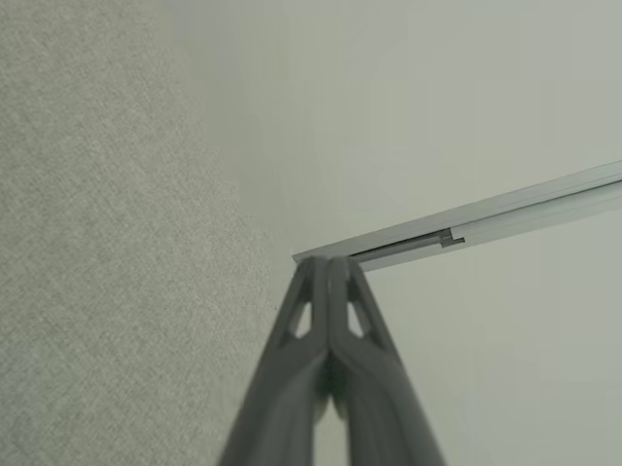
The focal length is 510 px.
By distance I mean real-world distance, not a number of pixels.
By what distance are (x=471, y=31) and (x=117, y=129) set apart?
0.497 meters

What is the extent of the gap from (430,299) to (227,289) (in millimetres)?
539

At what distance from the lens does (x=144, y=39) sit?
31.9 centimetres

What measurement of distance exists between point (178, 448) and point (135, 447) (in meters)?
0.026

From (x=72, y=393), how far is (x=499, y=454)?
0.868 meters

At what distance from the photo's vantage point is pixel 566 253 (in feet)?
2.319

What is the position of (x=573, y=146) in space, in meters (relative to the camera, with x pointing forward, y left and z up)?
(0.644, -0.346, 0.114)

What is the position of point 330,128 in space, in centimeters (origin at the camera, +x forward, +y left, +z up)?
(69.6, -2.8, 14.3)

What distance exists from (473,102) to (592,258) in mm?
289

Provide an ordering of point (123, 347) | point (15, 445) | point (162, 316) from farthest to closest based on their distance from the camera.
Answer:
1. point (162, 316)
2. point (123, 347)
3. point (15, 445)

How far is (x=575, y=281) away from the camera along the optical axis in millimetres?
720

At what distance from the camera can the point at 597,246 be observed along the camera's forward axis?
69.2 centimetres

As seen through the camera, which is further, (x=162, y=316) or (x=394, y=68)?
(x=394, y=68)

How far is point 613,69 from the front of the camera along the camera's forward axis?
0.595 meters

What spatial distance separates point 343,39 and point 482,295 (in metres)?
0.427

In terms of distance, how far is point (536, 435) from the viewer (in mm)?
832

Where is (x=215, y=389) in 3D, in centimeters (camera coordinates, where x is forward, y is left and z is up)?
(26.7, 5.0, -8.3)

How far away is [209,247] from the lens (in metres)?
0.306

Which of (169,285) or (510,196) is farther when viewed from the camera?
(510,196)

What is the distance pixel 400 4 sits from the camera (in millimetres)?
614

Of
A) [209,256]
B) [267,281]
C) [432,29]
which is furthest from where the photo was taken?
[432,29]

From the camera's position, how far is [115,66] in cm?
28.0

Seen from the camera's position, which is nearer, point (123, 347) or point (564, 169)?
point (123, 347)
